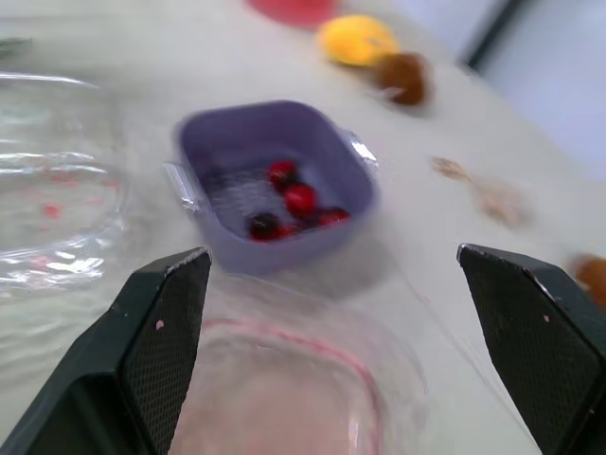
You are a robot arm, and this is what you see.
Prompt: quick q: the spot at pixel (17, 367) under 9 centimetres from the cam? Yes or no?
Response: No

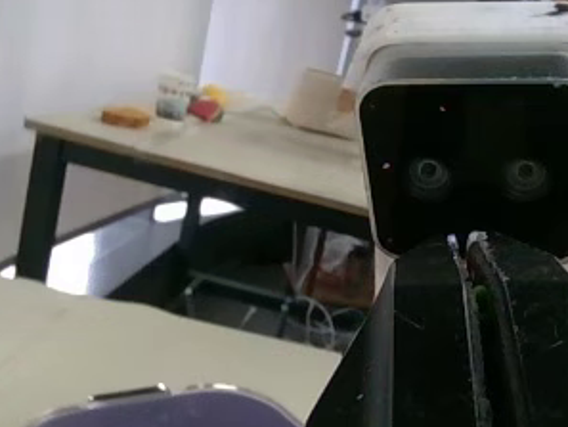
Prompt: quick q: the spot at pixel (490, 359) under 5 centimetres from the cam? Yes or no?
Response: No

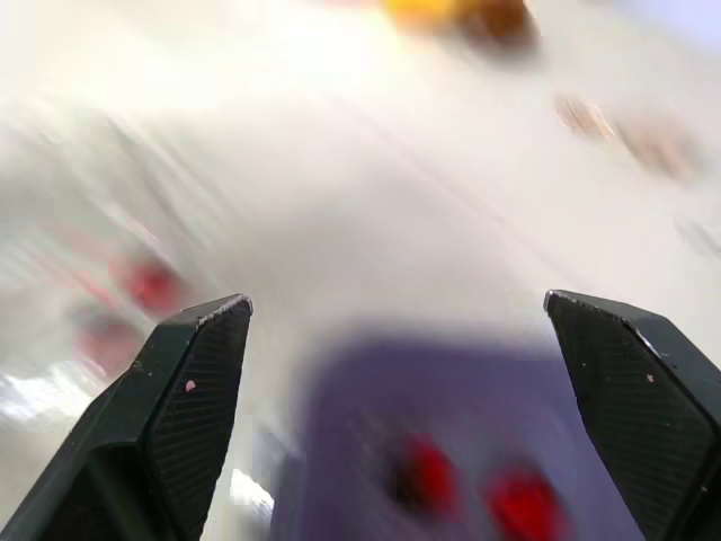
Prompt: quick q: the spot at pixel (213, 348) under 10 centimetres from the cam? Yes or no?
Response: Yes

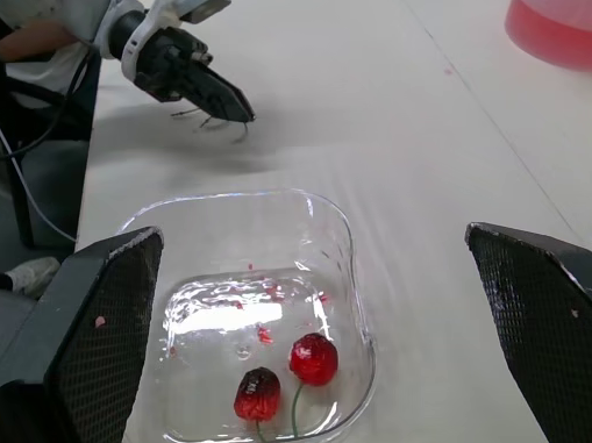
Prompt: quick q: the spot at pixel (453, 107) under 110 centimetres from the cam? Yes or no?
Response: Yes

